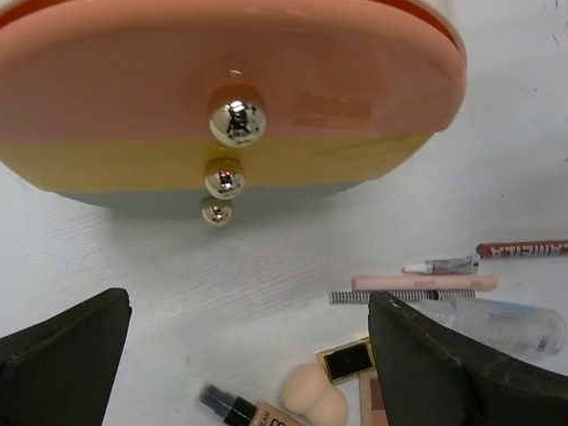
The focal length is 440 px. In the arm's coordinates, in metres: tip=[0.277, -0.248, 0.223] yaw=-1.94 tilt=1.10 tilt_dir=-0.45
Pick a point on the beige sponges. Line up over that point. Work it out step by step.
Beige sponges: pixel (315, 395)
Spot straight below the gripper: (212, 325)
Error right in the image ≈ 0.076 m
Error up in the image ≈ -0.051 m
Image right, in the arm's axes = (cos(yaw), sin(yaw)) = (cos(-1.94), sin(-1.94)) = (-0.361, -0.933)
Image up, in the arm's axes = (-sin(yaw), cos(yaw)) = (0.933, -0.361)
Move = error right × image right + error up × image up = 0.076 × (-0.361, -0.933) + (-0.051) × (0.933, -0.361) = (-0.075, -0.052) m
Target = tip + move = (0.277, -0.248) + (-0.075, -0.052) = (0.202, -0.300) m
Distance to move = √((-0.075)² + (-0.052)²) = 0.091 m
Lined up before the move (within 0.02 m)? 0.091 ≥ 0.02, so no
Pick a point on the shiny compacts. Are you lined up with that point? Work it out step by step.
Shiny compacts: pixel (348, 362)
Spot straight below the gripper: (212, 325)
Error right in the image ≈ 0.105 m
Error up in the image ≈ -0.028 m
Image right, in the arm's axes = (cos(yaw), sin(yaw)) = (cos(-1.94), sin(-1.94)) = (-0.361, -0.933)
Image up, in the arm's axes = (-sin(yaw), cos(yaw)) = (0.933, -0.361)
Move = error right × image right + error up × image up = 0.105 × (-0.361, -0.933) + (-0.028) × (0.933, -0.361) = (-0.064, -0.088) m
Target = tip + move = (0.277, -0.248) + (-0.064, -0.088) = (0.213, -0.336) m
Distance to move = √((-0.064)² + (-0.088)²) = 0.109 m
Lined up (within 0.02 m)? 0.109 ≥ 0.02, so no
